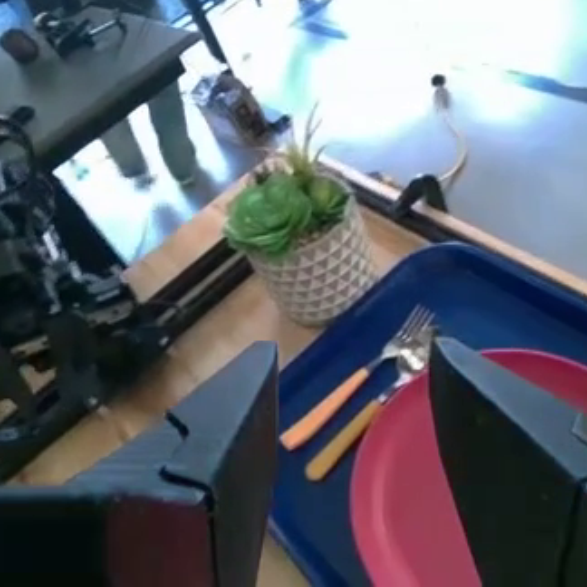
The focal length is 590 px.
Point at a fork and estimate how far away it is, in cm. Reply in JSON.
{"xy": [399, 343], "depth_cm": 62.1}
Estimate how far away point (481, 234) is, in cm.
67.7
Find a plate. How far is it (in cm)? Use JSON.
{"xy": [404, 517], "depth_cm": 49.2}
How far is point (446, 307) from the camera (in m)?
0.634
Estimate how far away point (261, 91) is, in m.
2.967
